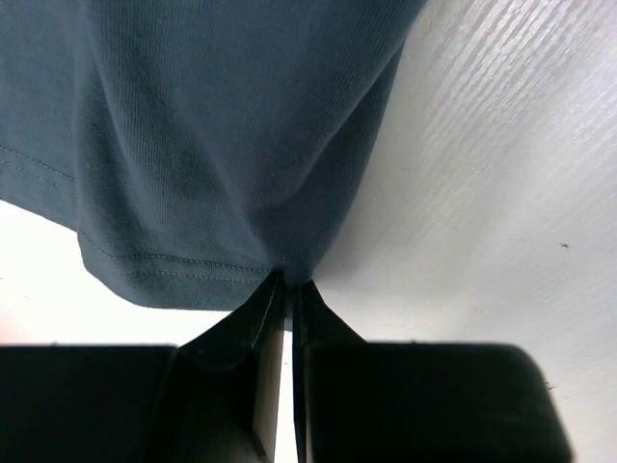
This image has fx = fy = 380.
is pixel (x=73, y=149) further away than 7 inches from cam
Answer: No.
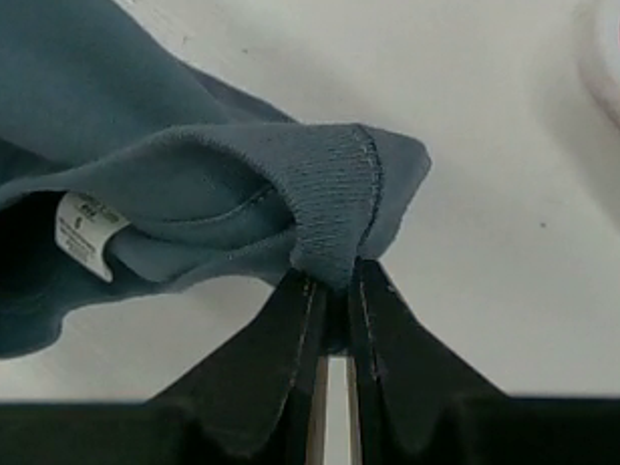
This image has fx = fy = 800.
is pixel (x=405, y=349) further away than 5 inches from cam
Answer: No.
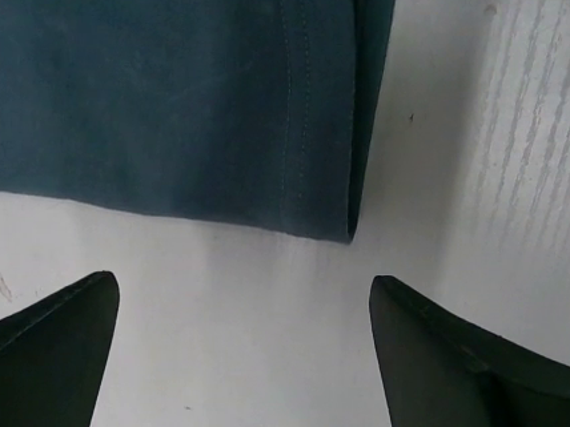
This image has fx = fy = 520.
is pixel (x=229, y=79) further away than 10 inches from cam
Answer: No.
